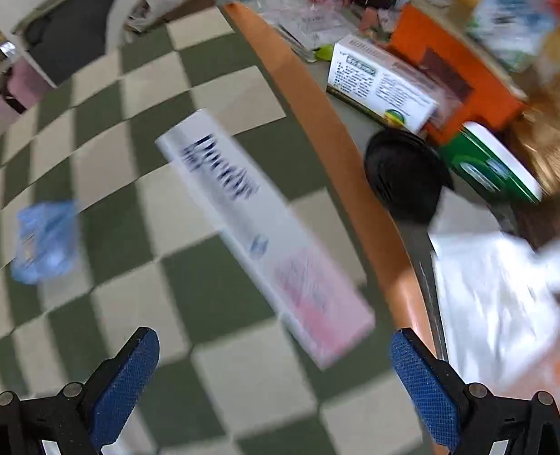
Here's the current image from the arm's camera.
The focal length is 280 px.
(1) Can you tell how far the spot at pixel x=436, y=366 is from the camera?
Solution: Looks like 7 centimeters.
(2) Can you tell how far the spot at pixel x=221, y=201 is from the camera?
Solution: Looks like 20 centimeters.
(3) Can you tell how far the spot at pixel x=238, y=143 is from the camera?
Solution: Looks like 25 centimeters.
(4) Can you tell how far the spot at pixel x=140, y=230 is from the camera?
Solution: Looks like 23 centimeters.
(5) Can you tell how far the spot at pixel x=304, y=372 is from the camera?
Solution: Looks like 20 centimeters.
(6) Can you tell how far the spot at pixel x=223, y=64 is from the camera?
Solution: Looks like 27 centimeters.
